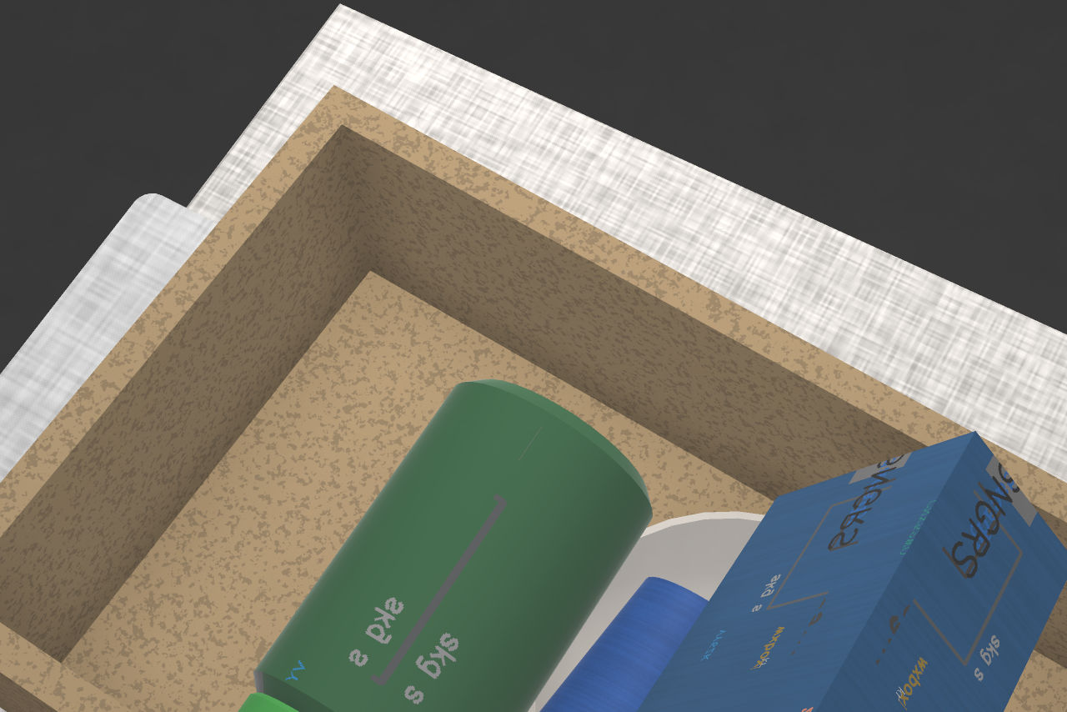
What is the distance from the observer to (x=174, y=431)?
0.750 metres

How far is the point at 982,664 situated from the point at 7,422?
1.445 ft

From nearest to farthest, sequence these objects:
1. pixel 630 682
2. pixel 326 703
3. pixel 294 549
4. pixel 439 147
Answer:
1. pixel 326 703
2. pixel 630 682
3. pixel 439 147
4. pixel 294 549

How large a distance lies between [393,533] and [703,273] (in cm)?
27.5

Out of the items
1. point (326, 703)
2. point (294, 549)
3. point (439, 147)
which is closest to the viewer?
point (326, 703)

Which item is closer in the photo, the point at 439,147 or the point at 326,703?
the point at 326,703

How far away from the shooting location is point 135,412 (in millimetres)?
710

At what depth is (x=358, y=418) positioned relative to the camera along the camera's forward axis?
32.03 inches

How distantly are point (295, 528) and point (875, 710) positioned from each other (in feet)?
1.019

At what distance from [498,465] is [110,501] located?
0.188 metres

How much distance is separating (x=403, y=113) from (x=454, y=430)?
29.1 cm

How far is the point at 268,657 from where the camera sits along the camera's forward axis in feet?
2.037

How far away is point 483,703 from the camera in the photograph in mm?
607

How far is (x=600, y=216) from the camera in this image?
86.2 centimetres

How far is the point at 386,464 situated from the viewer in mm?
803

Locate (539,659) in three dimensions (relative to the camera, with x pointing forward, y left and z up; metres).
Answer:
(0.623, -0.002, -0.101)

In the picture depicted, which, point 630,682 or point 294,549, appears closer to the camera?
point 630,682

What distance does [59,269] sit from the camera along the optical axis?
1.917 m

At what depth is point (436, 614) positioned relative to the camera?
60.4 cm

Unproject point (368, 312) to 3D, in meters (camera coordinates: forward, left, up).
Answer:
(0.838, 0.074, 0.020)

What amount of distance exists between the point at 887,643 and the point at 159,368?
0.977 ft

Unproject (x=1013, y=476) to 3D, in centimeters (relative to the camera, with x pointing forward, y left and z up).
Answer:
(66.9, -17.1, -4.3)
